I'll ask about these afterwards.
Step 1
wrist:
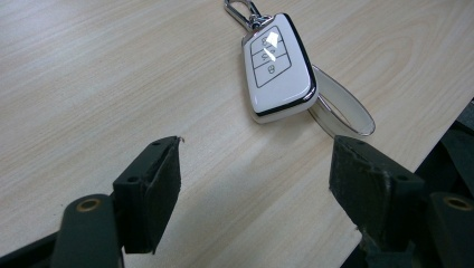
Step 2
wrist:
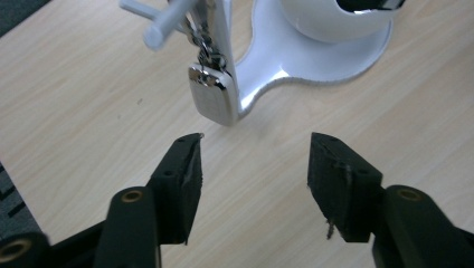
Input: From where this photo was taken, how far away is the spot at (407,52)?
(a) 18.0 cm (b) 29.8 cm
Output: b
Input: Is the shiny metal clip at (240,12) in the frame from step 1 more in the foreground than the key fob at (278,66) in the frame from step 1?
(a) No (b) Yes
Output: a
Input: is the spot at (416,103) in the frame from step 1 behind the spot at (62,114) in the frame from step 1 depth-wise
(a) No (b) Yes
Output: b
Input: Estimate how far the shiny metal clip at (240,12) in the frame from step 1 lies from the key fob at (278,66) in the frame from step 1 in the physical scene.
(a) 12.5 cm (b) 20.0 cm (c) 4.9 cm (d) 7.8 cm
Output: d
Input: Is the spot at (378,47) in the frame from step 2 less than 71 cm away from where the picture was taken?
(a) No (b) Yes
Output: b
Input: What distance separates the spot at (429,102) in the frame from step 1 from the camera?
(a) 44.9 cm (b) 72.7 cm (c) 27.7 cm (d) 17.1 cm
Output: d
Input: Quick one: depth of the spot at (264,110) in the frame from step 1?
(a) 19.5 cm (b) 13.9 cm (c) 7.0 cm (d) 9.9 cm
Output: b
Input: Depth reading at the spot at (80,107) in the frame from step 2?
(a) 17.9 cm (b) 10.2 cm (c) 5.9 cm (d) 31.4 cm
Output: d
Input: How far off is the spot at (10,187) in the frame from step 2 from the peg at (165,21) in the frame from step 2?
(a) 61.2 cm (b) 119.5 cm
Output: b
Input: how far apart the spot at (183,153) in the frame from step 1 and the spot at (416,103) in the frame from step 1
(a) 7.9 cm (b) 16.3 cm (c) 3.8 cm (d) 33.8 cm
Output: b
